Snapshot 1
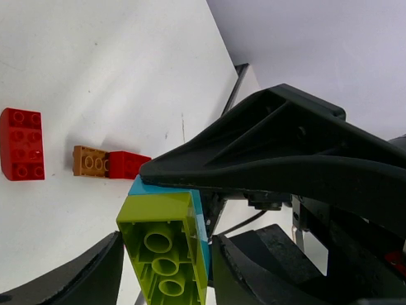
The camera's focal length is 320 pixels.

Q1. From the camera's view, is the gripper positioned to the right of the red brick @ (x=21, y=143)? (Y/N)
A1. Y

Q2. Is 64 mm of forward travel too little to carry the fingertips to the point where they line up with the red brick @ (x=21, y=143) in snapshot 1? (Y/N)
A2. Y

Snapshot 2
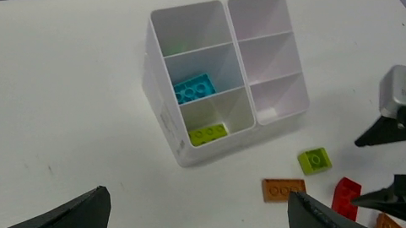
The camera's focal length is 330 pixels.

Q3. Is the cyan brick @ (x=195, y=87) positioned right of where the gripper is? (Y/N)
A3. N

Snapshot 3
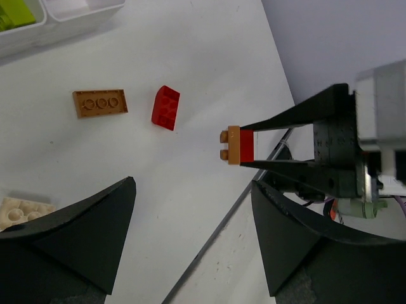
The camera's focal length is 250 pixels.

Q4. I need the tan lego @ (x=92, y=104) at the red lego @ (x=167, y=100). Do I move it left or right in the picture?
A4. right

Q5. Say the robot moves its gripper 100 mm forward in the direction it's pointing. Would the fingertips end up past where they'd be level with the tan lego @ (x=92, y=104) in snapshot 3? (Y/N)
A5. N

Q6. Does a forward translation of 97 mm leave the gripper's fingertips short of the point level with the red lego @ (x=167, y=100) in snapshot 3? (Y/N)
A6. Y

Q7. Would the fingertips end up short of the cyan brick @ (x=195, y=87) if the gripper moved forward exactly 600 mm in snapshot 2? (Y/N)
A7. N

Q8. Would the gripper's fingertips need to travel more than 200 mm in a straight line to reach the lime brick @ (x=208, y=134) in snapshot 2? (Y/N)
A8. Y

